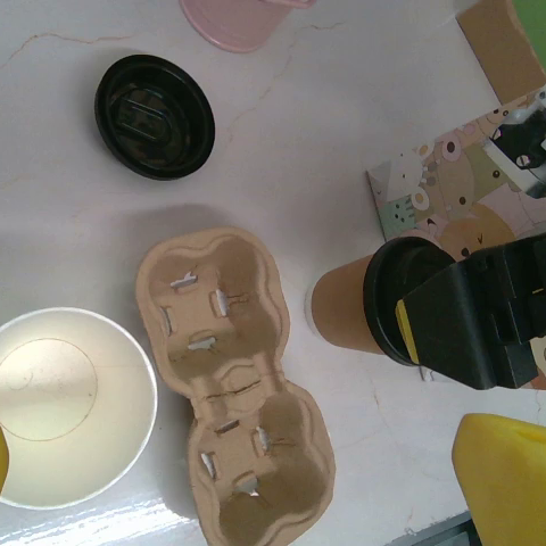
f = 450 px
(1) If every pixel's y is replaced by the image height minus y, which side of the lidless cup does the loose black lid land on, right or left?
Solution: Right.
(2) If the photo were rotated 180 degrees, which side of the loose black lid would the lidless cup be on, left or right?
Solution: Right.
